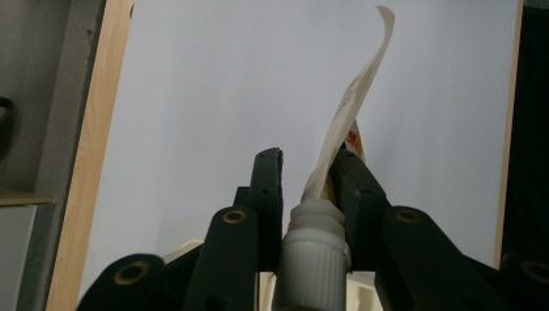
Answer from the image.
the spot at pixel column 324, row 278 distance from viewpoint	2.7 inches
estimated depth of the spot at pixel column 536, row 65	12.4 inches
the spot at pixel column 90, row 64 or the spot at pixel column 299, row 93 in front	The spot at pixel column 299, row 93
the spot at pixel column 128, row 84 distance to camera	16.4 inches
